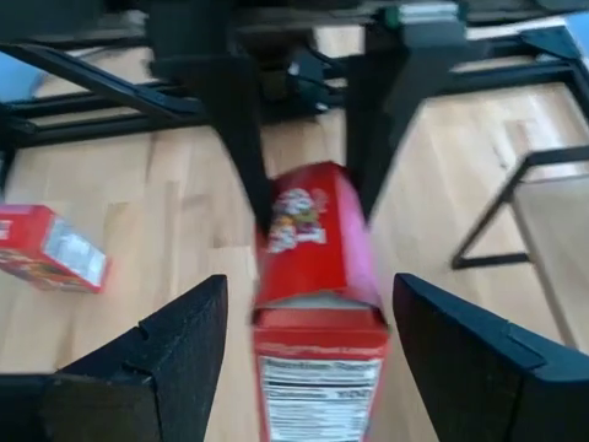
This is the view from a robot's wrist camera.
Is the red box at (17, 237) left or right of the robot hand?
Left.
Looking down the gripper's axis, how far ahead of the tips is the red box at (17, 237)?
About 8.1 in.
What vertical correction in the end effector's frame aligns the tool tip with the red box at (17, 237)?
Down by 2.8 in.
